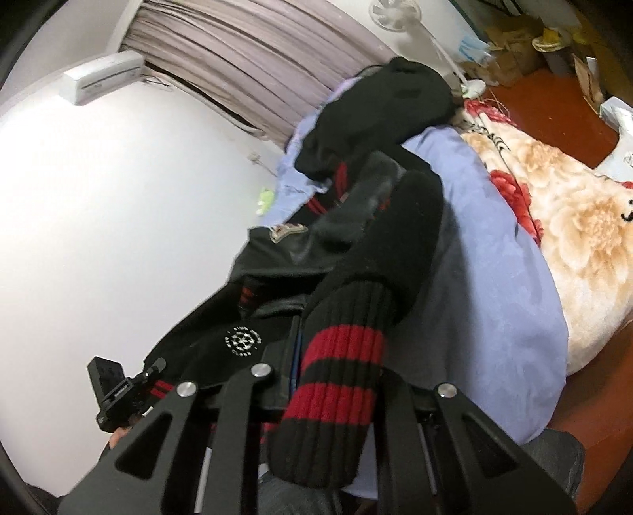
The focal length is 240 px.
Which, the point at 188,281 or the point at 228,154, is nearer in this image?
the point at 188,281

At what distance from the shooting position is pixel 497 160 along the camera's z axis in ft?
1.139

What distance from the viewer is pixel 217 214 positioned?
122.5 cm

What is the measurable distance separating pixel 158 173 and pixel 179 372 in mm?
1165

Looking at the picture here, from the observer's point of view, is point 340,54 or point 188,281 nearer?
point 188,281

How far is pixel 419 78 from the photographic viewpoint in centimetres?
48.1

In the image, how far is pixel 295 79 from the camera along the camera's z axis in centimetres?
142.1

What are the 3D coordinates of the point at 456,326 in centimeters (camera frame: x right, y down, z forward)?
(13.5, 6.1, 20.3)

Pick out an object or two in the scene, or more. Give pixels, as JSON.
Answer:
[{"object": "striped hem", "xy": [336, 380]}, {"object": "floral beige blanket", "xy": [574, 222]}]

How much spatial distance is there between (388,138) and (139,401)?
0.776m

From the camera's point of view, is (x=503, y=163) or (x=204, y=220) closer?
(x=503, y=163)

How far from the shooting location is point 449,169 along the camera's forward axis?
36.0cm

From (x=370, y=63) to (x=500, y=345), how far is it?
188.1 centimetres

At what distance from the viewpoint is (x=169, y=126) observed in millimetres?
1205

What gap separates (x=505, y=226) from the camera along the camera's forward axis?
20.8 cm

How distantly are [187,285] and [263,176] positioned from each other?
3.356ft

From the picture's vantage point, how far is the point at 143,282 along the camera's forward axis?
79.5cm

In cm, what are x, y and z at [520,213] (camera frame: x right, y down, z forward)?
(28.6, -7.0, 24.8)
